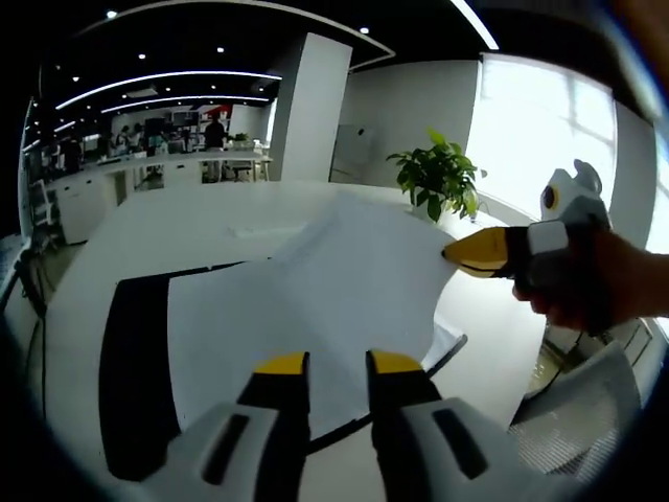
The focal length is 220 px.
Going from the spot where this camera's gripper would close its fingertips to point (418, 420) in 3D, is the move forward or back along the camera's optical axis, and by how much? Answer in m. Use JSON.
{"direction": "back", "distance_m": 0.065}

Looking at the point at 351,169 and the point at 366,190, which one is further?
the point at 351,169

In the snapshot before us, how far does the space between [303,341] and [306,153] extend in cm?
291.4

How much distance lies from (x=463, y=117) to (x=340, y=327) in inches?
108.82

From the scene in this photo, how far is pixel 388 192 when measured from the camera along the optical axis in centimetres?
127.2

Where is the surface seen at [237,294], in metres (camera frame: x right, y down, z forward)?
(-0.143, 0.061, 0.287)

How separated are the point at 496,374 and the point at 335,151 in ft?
12.930

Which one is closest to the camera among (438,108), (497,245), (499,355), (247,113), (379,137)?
(497,245)

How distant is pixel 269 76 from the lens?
12.435 feet

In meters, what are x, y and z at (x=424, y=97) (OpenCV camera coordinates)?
(1.164, -2.051, 2.251)

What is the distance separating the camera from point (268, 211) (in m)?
0.630

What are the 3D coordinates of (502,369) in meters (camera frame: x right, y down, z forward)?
(0.243, 0.175, 0.222)

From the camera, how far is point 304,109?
2394 mm

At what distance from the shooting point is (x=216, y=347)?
203 millimetres

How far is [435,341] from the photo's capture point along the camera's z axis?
0.257m

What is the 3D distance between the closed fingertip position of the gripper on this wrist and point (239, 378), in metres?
0.138

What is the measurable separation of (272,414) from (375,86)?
400.0 cm

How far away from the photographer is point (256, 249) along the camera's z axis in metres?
0.422

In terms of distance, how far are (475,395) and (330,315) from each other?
22.1 cm

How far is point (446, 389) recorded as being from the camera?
201 mm

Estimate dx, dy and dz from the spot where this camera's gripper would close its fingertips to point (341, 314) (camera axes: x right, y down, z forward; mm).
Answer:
(1, 21, 156)

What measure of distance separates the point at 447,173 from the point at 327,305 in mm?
698

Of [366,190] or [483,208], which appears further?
[483,208]

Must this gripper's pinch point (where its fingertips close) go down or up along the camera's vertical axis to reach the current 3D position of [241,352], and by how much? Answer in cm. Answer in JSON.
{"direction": "down", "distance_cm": 5.3}

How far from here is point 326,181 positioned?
3172 millimetres

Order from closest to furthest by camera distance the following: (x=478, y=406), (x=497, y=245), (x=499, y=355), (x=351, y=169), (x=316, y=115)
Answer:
1. (x=497, y=245)
2. (x=478, y=406)
3. (x=499, y=355)
4. (x=316, y=115)
5. (x=351, y=169)
